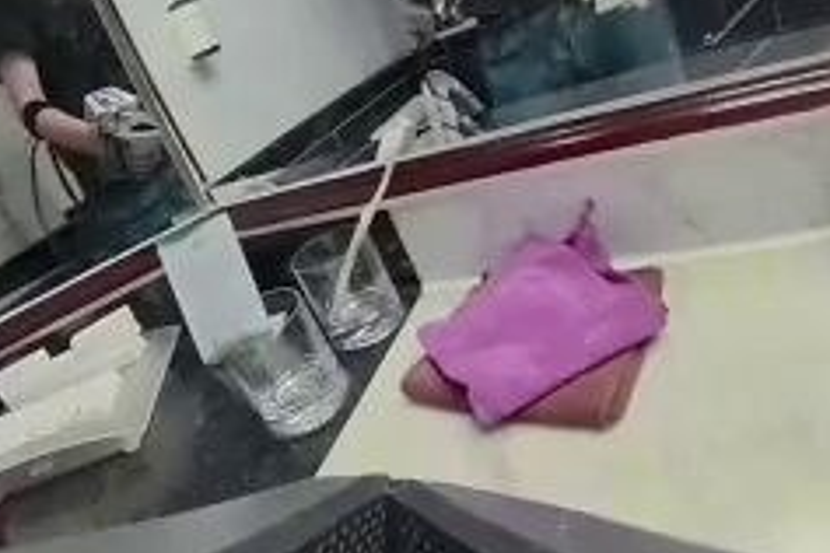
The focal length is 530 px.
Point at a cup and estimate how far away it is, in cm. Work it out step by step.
Pixel: (285, 365)
Edge pixels: (247, 398), (323, 336)
Size in pixels = √((323 − 247)² + (398 − 336)²) = 98 px
Real size ≈ 7.6 cm
Depth = focal length × real size / size in pixels = 530 × 7.6 / 98 = 41.1 cm
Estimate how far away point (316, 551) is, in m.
0.078
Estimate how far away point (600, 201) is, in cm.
40.1
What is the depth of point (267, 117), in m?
1.160
